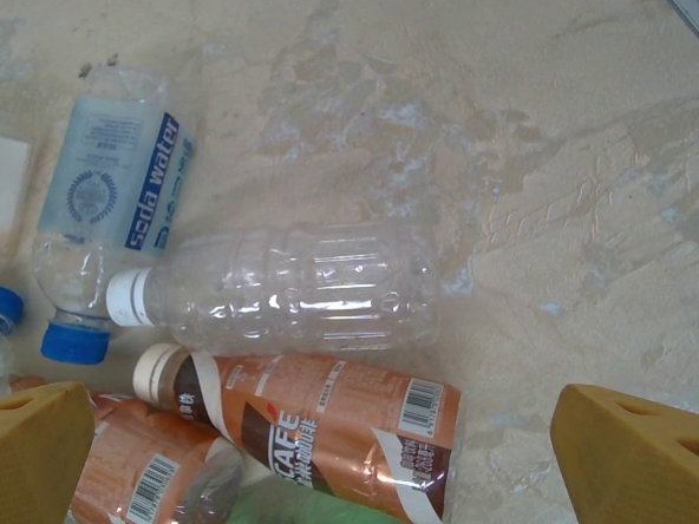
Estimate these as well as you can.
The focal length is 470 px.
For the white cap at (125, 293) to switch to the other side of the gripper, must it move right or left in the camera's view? right
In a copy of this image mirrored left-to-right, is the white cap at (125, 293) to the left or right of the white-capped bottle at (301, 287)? right
